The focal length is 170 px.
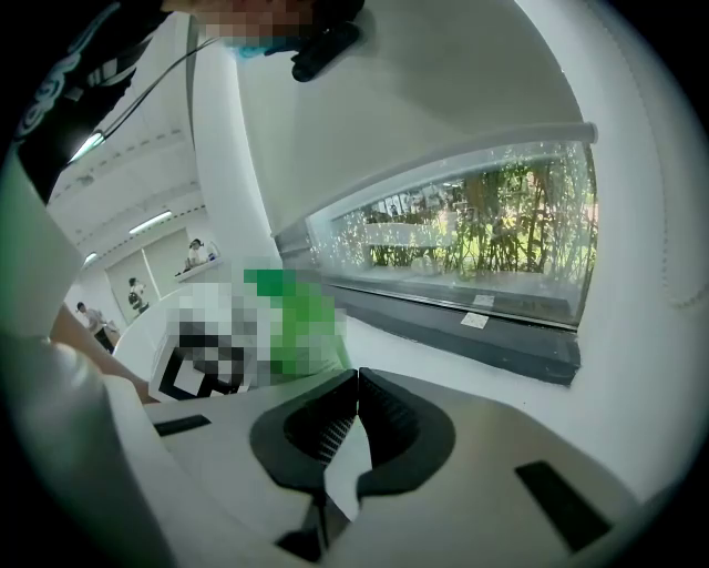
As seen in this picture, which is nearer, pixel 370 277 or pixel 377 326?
pixel 377 326

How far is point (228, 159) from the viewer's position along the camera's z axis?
0.452 m

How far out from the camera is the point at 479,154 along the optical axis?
0.239m

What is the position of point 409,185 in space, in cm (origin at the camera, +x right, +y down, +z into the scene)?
(13.9, -25.7, 39.2)

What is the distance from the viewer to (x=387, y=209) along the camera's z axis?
0.475m

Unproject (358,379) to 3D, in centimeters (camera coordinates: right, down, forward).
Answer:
(0.1, 6.0, 9.6)

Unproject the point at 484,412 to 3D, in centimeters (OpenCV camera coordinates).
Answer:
(5.1, 5.2, 4.7)

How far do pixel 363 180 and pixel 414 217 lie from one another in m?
0.237

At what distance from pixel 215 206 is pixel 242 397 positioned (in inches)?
27.55

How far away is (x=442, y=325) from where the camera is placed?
0.288 meters

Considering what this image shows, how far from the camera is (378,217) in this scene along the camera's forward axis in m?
0.509

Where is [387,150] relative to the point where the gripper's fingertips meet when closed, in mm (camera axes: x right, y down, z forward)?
(50, -238, 88)

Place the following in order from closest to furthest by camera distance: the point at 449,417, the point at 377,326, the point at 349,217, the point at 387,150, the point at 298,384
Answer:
the point at 449,417 → the point at 298,384 → the point at 387,150 → the point at 377,326 → the point at 349,217

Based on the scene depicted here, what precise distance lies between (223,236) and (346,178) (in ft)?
1.771

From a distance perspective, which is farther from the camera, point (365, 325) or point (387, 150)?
point (365, 325)

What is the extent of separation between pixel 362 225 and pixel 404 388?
1.814 feet

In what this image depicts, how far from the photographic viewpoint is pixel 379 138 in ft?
0.630

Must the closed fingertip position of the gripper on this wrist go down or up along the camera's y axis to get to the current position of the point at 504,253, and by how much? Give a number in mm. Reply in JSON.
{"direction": "up", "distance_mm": 117}

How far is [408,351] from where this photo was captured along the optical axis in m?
0.314

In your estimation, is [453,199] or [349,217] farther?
[349,217]

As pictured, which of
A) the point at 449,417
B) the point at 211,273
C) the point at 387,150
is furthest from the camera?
the point at 211,273

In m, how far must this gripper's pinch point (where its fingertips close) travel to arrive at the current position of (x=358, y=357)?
0.254

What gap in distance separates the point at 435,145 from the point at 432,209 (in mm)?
241

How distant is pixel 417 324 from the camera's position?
315 millimetres

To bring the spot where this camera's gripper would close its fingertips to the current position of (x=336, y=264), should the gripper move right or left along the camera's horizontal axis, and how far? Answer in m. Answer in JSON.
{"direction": "left", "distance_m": 0.086}

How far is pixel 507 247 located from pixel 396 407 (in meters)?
0.386

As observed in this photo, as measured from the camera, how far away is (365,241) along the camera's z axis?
23.02 inches
